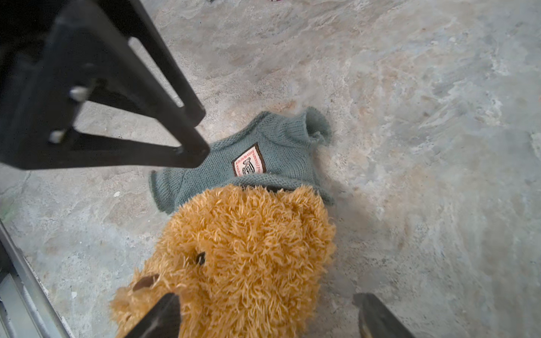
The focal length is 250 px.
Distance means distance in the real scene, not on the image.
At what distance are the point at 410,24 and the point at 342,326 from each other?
29.7 cm

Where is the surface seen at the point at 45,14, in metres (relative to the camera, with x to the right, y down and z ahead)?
(-0.080, -0.052, 0.087)

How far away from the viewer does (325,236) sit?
17.5 centimetres

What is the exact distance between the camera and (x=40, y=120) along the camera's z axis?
0.091m

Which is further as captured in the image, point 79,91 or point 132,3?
point 132,3

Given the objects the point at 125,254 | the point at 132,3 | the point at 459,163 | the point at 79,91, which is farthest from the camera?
the point at 125,254

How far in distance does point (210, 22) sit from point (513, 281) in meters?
0.449

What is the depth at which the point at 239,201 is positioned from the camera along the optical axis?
0.569 ft

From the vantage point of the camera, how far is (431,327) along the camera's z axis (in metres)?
0.183

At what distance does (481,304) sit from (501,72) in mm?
191

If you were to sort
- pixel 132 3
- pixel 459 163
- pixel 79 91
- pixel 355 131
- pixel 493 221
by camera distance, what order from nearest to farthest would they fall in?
pixel 79 91, pixel 132 3, pixel 493 221, pixel 459 163, pixel 355 131

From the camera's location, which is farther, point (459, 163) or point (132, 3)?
point (459, 163)

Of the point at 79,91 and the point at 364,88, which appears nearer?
the point at 79,91

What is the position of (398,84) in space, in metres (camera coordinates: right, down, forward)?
(0.130, -0.081, 0.261)

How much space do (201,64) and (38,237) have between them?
310 mm

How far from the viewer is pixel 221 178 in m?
0.248

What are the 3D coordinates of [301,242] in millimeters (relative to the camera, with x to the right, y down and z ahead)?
(19, 44, 161)

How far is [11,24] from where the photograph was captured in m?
0.084

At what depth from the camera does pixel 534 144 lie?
8.18 inches

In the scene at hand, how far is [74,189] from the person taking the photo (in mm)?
345

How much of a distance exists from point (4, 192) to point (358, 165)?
1.731ft

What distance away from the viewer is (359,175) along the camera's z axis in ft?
0.780

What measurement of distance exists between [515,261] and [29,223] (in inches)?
21.12
